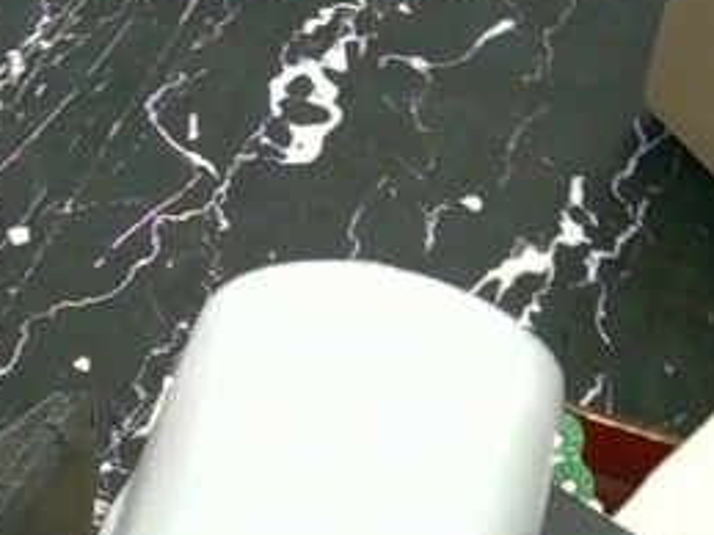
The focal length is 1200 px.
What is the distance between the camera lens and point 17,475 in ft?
0.359

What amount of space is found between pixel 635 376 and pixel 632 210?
5.7 centimetres

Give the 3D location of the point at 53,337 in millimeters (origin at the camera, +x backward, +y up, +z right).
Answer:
(-334, -20, -86)

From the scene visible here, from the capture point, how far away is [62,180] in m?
0.364

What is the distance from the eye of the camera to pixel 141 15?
0.403 metres

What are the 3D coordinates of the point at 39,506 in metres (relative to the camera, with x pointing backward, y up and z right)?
(-0.111, -0.022, -0.030)

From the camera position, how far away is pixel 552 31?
0.408 metres

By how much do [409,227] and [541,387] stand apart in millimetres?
257

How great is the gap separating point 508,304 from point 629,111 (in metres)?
0.086

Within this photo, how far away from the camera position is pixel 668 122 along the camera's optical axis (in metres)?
0.372

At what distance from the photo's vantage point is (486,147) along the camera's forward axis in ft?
1.246

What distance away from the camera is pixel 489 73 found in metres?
0.397

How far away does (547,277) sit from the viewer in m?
0.354

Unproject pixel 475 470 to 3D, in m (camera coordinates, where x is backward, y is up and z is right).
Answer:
(-0.095, -0.016, 0.009)

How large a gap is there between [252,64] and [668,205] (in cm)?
14.0

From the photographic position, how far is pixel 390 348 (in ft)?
0.332
